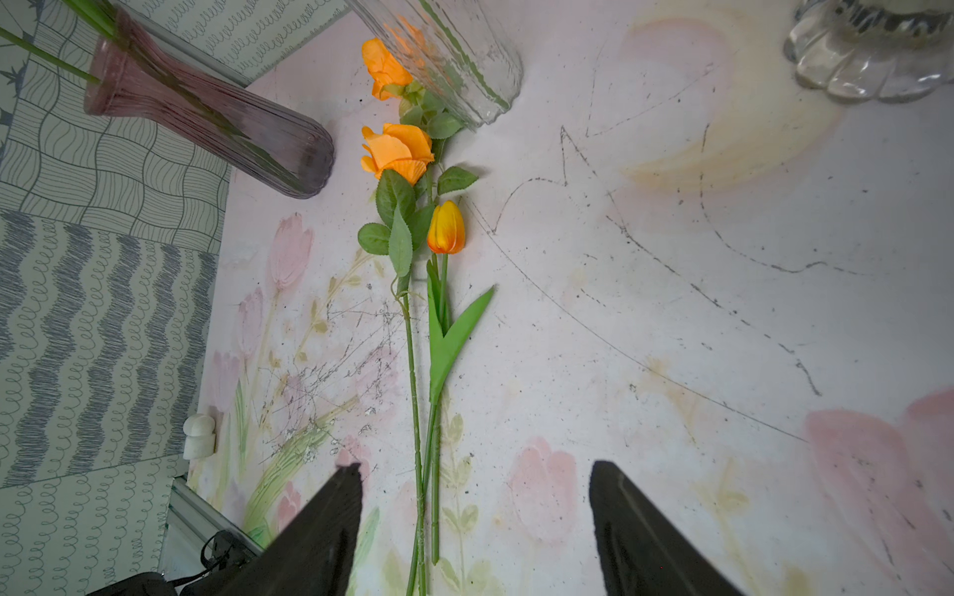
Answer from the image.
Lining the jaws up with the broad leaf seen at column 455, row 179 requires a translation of 1.9 cm to the left and 3.5 cm up.
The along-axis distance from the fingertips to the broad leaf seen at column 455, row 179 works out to 26.3 cm.
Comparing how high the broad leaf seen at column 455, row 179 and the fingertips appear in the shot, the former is higher.
